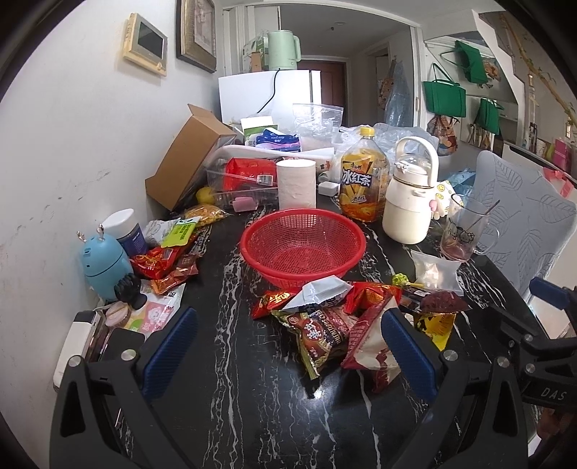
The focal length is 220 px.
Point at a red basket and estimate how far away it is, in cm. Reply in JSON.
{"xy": [297, 246], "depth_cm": 38.9}
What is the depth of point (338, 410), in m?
0.164
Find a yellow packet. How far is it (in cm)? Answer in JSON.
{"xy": [179, 236], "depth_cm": 36.8}
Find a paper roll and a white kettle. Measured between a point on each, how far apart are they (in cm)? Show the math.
Paper roll: pixel (295, 175), depth ~ 38.6 cm
White kettle: pixel (411, 189), depth ~ 31.8 cm
Offset across the image ~ 19.4 cm
Depth offset = 38.6 - 31.8 = 6.8 cm
Straight-line distance = sqrt(offset across the image**2 + depth offset**2) = sqrt(19.4**2 + 6.8**2) = 20.6 cm
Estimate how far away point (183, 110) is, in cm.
64.6
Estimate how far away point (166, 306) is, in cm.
27.8
